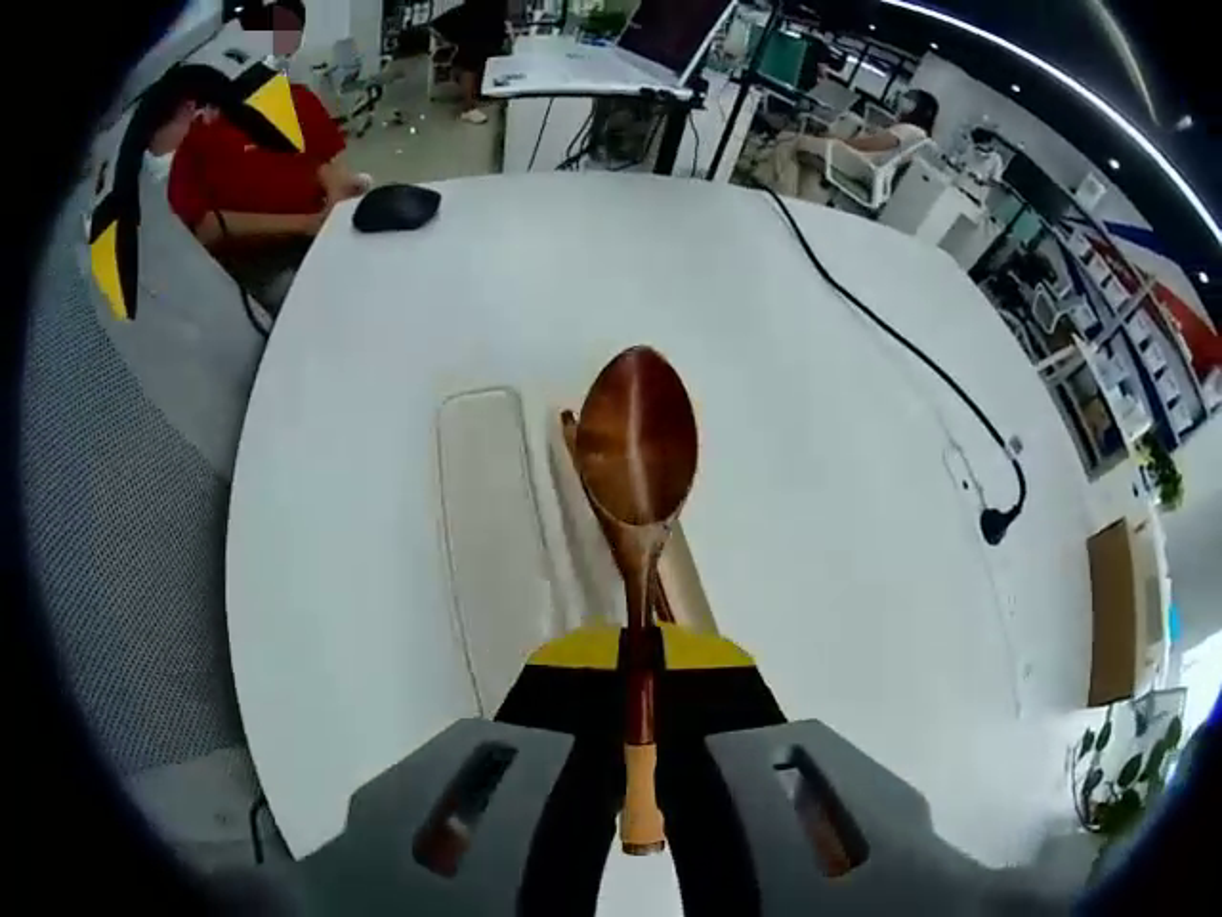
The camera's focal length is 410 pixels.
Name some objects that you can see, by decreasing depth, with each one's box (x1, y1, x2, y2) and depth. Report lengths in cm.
- white desk: [878, 157, 985, 245], 208.5 cm
- white desk: [502, 36, 762, 181], 150.1 cm
- black computer mouse: [353, 183, 441, 233], 29.4 cm
- white desk: [227, 174, 1090, 864], 24.3 cm

